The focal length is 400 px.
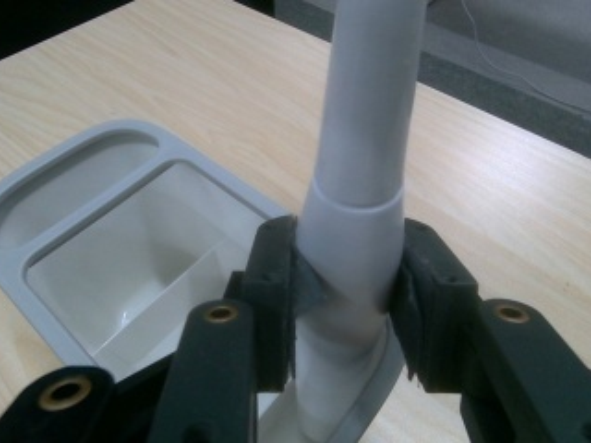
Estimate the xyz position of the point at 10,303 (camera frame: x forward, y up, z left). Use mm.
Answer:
(247, -50, 174)

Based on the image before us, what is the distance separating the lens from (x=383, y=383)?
8.8 centimetres

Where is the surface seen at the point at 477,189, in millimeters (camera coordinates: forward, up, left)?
(292, 24, -134)

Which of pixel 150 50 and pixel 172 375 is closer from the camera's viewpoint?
pixel 172 375

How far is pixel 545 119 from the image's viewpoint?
1.34m

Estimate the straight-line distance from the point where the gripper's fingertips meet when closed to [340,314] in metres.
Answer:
0.03

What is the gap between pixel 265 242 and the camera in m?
0.09

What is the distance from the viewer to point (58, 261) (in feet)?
0.46

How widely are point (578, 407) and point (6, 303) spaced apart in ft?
0.96

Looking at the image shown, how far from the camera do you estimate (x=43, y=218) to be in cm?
15.8

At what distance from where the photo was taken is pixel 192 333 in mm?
64

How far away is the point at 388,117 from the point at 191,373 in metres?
0.05

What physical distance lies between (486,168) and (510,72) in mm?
1457

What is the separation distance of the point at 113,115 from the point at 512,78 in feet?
5.07

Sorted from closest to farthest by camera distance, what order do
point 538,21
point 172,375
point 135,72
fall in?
point 172,375, point 135,72, point 538,21

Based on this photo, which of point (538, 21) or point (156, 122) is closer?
point (156, 122)

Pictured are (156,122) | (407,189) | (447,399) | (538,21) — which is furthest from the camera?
(538,21)

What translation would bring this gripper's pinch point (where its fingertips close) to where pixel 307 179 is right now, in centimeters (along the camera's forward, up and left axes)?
(19.0, 3.8, 0.2)

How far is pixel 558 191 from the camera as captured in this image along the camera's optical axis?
0.951 ft

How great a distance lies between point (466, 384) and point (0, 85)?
45.9 cm

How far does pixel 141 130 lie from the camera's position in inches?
6.57

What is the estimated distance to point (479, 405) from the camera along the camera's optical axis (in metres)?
0.07

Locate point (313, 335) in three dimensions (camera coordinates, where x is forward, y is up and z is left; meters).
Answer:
(0.094, -0.027, -0.004)

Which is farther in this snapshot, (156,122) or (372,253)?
(156,122)

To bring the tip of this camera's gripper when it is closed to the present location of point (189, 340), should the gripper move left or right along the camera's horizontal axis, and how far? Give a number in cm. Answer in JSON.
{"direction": "left", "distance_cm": 2.8}

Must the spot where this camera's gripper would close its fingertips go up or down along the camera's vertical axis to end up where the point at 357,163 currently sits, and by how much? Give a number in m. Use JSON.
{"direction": "up", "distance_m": 0.018}

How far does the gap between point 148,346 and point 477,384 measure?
0.632ft
